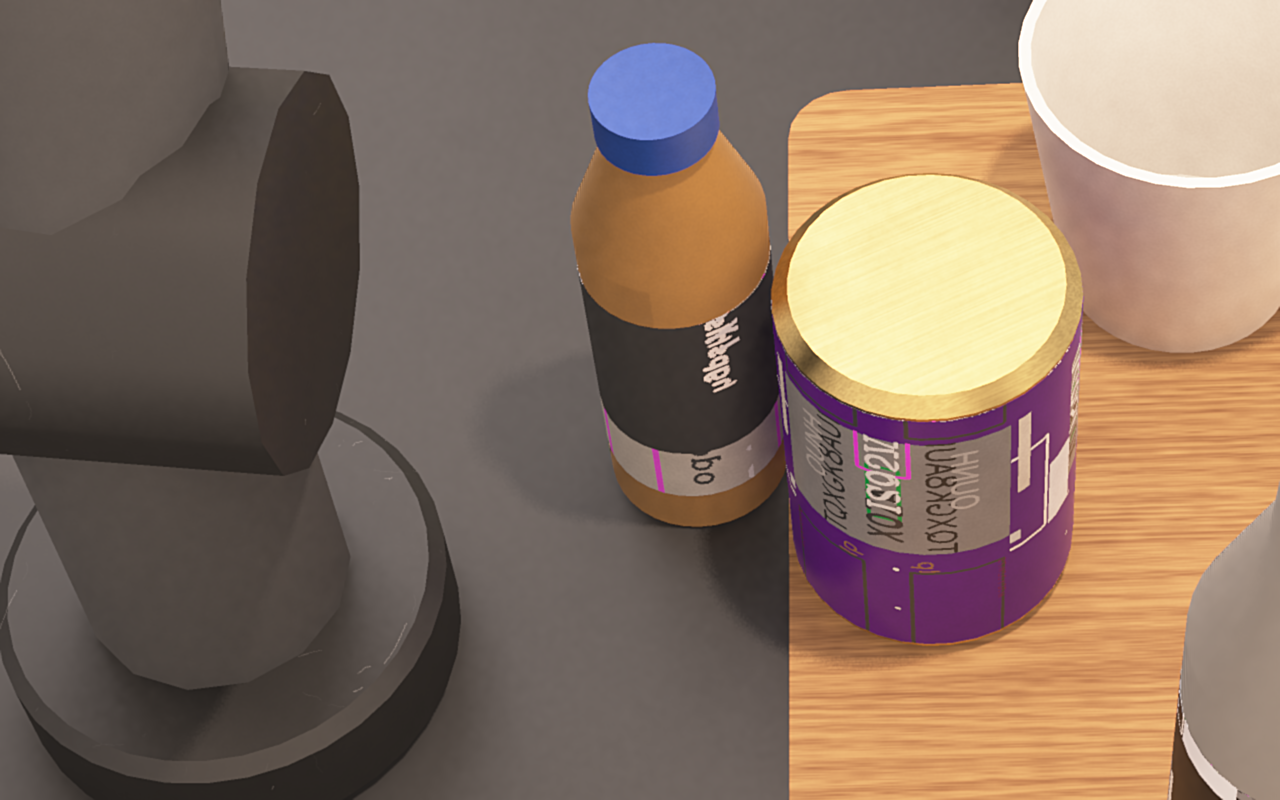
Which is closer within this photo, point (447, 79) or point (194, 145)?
point (194, 145)

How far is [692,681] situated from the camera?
30.87 inches

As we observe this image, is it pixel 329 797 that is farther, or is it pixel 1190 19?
pixel 1190 19

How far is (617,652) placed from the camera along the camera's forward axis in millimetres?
791

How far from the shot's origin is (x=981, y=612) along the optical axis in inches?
30.20

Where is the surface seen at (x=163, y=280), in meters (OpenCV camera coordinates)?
(-0.098, -0.025, 0.620)

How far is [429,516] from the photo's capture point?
2.564ft

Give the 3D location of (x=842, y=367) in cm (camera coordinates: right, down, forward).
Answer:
(4.7, -0.8, 70.1)

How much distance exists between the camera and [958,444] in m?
0.70

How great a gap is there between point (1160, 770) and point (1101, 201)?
146 millimetres

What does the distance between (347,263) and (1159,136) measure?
0.27 m

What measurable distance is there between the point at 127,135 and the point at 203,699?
188 millimetres

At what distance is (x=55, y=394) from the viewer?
0.64 m

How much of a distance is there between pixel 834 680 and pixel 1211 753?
17.0 centimetres

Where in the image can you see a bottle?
(678,293)

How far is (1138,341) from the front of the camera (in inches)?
32.64

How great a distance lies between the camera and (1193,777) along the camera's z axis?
25.22 inches

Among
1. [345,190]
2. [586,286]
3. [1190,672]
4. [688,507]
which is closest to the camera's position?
[1190,672]
